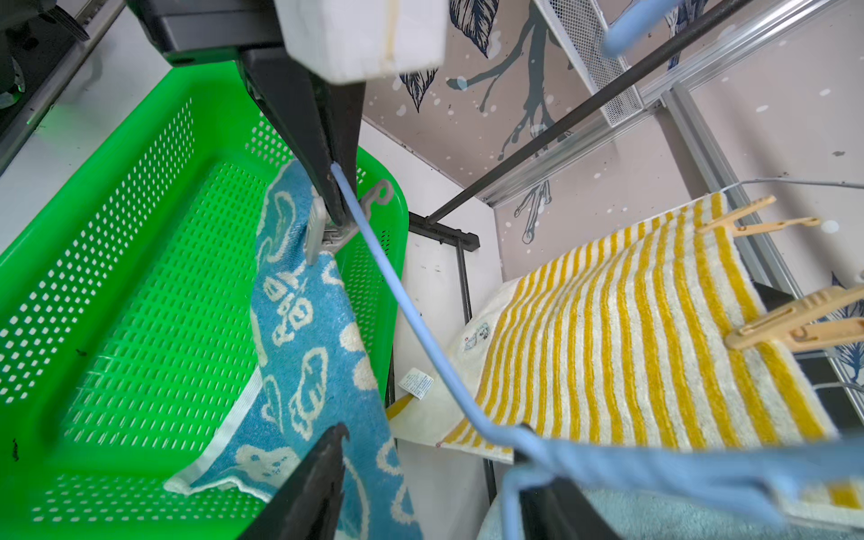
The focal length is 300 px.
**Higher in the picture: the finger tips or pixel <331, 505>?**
the finger tips

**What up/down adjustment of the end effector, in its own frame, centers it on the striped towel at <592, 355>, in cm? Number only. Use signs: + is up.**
-9.5

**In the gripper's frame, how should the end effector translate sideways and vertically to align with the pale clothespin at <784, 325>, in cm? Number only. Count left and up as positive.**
(-20.8, -2.0)

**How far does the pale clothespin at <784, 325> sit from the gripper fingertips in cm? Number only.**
22.5

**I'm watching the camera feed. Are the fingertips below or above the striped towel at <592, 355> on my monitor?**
below

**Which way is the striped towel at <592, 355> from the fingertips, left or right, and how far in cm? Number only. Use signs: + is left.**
-14.1

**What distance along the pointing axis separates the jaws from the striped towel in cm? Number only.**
14.4

